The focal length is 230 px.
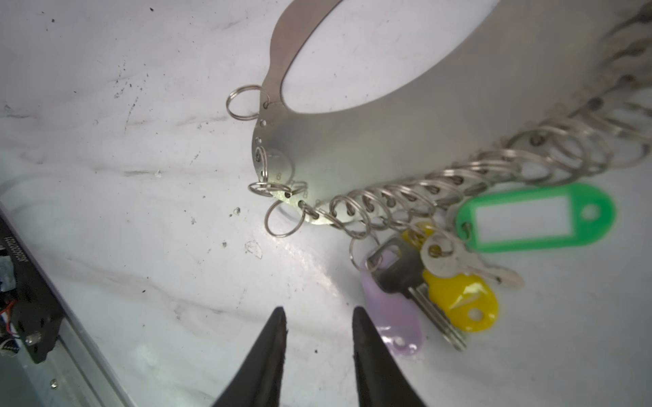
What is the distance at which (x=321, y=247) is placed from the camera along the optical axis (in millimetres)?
123

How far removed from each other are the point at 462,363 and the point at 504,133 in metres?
0.094

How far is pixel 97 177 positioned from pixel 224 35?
0.164 metres

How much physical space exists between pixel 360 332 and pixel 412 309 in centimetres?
4.1

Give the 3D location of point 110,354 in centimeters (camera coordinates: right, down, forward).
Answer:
(-18.2, 13.4, 20.0)

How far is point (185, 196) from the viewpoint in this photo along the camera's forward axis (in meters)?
0.158

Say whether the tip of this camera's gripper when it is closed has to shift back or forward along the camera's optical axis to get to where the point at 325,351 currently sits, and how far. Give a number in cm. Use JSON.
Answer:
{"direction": "forward", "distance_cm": 3.0}

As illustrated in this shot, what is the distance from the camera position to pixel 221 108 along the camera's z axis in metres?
0.144

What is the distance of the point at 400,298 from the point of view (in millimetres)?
109

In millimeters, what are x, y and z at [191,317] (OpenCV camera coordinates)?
(-89, 83, 161)

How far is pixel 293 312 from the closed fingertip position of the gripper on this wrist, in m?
0.041

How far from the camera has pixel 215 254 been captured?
0.493 ft

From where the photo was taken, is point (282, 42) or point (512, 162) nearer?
point (512, 162)

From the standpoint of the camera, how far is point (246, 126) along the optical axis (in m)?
0.137

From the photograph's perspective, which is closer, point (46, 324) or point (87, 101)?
point (87, 101)

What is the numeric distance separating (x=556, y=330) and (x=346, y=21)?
153 millimetres

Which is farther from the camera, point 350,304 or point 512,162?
point 350,304

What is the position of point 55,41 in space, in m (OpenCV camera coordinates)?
(-0.245, -0.132, 0.212)

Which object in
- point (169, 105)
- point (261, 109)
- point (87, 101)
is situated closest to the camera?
point (261, 109)

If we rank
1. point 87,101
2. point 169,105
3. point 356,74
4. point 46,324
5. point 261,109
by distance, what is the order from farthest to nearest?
point 46,324, point 87,101, point 169,105, point 261,109, point 356,74

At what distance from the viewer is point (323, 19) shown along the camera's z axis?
11.7 cm

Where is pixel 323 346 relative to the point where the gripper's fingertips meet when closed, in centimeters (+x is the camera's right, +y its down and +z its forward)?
(0.4, 2.9, 3.0)

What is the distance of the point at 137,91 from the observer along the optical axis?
6.78 inches

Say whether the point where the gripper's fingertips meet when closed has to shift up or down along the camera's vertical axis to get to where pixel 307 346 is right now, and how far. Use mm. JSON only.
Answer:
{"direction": "down", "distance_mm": 31}

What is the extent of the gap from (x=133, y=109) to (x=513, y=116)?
23.7 cm

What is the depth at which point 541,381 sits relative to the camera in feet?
0.297

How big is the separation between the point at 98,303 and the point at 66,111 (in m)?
0.168
